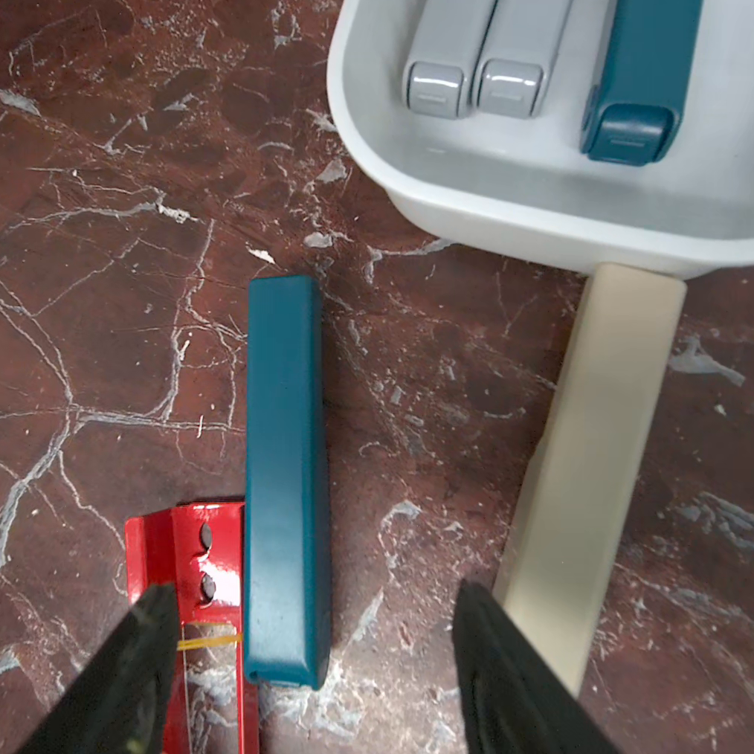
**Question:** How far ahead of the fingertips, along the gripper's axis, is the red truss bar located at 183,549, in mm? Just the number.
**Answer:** 92

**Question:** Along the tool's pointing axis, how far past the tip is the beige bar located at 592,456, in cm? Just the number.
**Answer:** 6.6

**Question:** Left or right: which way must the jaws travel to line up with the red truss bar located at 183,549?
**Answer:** left

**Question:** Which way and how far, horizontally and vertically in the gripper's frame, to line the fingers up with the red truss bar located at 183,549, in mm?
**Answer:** left: 57, down: 91

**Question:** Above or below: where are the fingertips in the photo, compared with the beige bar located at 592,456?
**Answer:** below

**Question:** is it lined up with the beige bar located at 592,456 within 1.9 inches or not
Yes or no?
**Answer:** no

